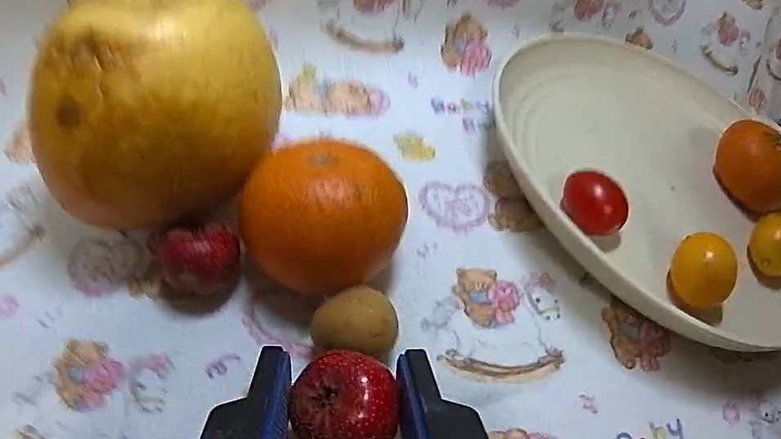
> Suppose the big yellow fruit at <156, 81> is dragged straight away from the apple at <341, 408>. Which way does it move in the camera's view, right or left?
Left.
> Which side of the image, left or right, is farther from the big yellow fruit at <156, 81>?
Right.
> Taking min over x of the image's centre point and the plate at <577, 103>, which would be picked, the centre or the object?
The centre.
